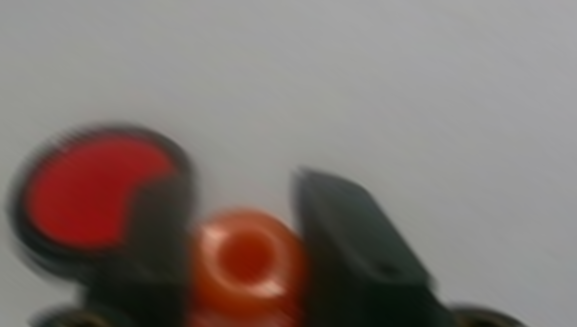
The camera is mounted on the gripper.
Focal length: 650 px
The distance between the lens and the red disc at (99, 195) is 229 millimeters.
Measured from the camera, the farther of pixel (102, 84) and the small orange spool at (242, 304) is pixel (102, 84).
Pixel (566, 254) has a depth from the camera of 226 millimeters.
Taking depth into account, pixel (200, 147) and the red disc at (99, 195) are 51 millimeters apart.
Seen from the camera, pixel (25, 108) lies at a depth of 284 millimeters.
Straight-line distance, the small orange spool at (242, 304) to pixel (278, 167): 168 millimeters.
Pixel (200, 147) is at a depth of 264 millimeters.
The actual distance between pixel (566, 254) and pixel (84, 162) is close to 172 millimeters.
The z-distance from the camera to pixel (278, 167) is 256 millimeters.
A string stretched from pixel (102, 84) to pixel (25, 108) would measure 37 millimeters.
